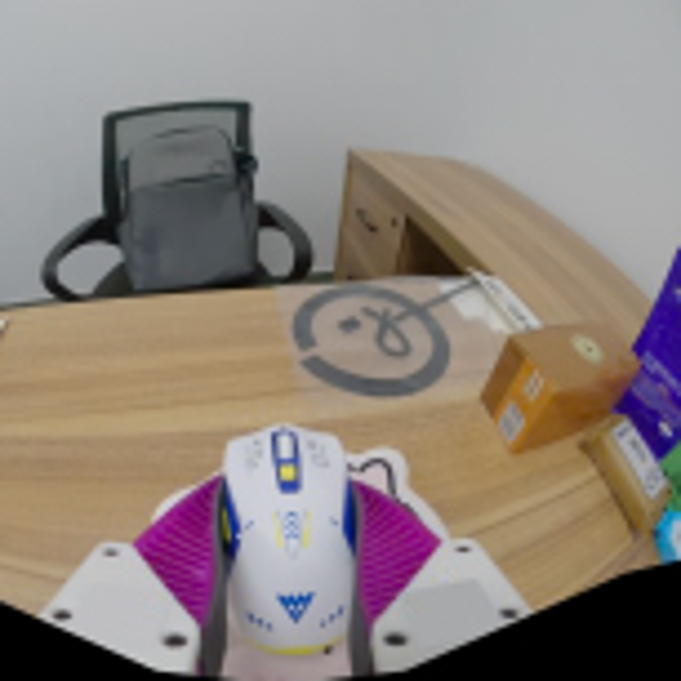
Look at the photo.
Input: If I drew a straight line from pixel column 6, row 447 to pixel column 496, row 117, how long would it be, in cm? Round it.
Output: approximately 141 cm
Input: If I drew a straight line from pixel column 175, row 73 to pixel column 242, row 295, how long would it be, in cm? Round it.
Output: approximately 115 cm
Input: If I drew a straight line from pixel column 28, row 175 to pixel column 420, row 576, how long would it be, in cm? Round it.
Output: approximately 168 cm
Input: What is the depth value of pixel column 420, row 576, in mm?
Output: approximately 81 mm
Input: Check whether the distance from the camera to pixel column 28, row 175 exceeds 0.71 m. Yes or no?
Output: yes
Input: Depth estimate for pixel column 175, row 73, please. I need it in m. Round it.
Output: approximately 1.02 m
